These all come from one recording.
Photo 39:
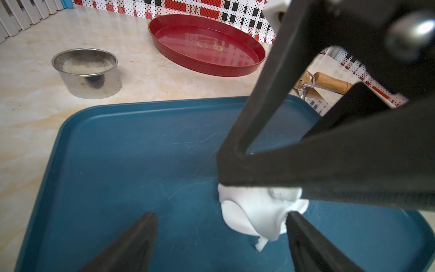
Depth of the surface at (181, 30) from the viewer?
approx. 0.439 meters
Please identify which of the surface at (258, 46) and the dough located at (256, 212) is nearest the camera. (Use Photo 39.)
the dough located at (256, 212)
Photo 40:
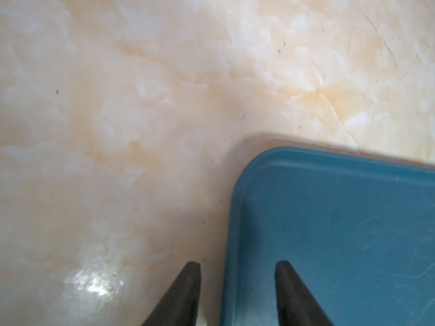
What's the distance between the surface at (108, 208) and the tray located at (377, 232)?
approx. 0.171 meters
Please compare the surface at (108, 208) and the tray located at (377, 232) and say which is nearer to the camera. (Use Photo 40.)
the surface at (108, 208)
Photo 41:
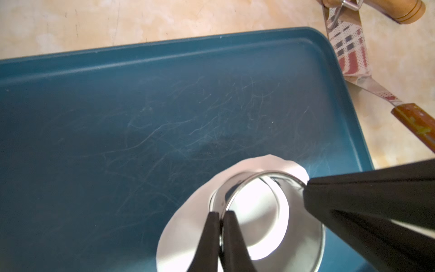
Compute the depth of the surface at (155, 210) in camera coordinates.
approx. 0.118 meters
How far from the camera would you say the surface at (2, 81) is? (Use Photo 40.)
approx. 0.103 meters
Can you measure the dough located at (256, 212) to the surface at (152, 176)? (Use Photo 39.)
approx. 0.108 meters
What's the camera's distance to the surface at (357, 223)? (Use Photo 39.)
approx. 0.171 meters
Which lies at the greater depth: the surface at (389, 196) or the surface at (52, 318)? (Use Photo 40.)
the surface at (389, 196)
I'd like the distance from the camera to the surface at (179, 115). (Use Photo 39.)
approx. 0.219 meters
